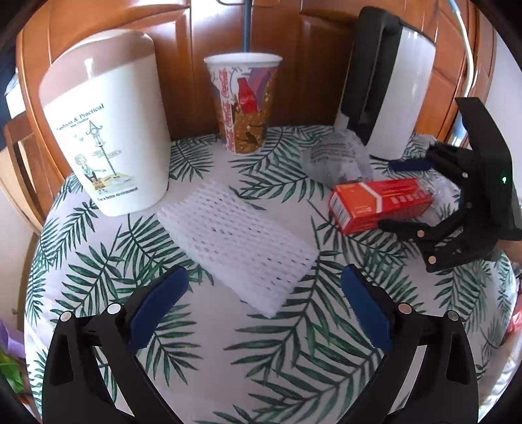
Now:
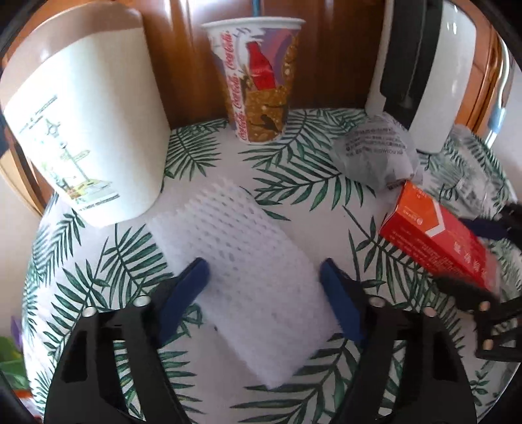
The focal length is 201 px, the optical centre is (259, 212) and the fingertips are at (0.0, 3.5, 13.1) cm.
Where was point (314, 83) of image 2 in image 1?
[290, 105]
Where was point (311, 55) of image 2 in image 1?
[288, 82]
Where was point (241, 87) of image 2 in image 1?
[232, 111]
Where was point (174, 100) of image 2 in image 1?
[174, 115]
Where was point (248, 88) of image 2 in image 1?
[237, 112]
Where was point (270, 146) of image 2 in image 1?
[253, 157]
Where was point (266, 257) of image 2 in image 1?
[249, 235]
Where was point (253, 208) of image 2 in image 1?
[239, 201]
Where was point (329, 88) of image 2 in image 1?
[303, 109]
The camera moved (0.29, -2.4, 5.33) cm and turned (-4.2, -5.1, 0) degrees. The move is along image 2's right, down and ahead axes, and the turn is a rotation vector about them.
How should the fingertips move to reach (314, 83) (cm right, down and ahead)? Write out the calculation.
Match in image 1: (290, 105)
Lens distortion: too large to triangulate
Depth ~ 23.0 cm
Right of the camera ~ 7.6 cm
Down from the camera ~ -17.9 cm
Offset = (right, down, depth) - fingertips = (7.6, -17.9, 23.0) - (0.0, 3.5, 13.1) = (7.6, -21.4, 9.9) cm
If I closed now, would that point be between the fingertips? no
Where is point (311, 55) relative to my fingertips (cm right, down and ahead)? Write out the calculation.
Match in image 1: (288, 82)
Lens distortion: too large to triangulate
Depth ~ 19.7 cm
Right of the camera ~ 6.8 cm
Down from the camera ~ -20.5 cm
Offset = (right, down, depth) - fingertips = (6.8, -20.5, 19.7) - (0.0, 3.5, 13.1) = (6.8, -24.0, 6.6) cm
If I closed now, would that point be between the fingertips? no
